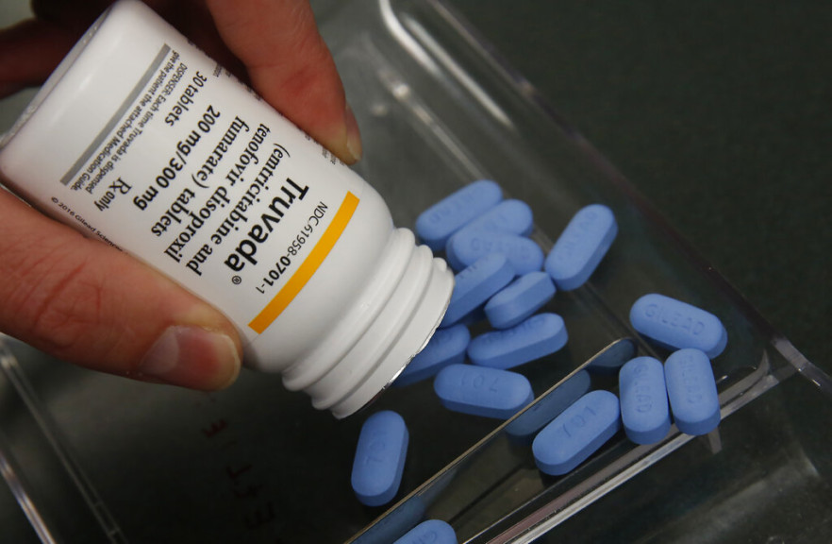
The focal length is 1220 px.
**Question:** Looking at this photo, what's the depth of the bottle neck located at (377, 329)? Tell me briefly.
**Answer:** Approximately 7.6 in.

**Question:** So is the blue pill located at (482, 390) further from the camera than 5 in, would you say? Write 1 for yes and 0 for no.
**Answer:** 1

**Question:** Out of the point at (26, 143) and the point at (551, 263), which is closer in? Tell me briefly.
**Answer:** The closer one is the point at (26, 143).

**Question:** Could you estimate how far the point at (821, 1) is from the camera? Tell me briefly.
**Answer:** About 11.4 in from the camera.

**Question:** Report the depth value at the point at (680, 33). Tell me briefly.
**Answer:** Its depth is about 11.6 in.

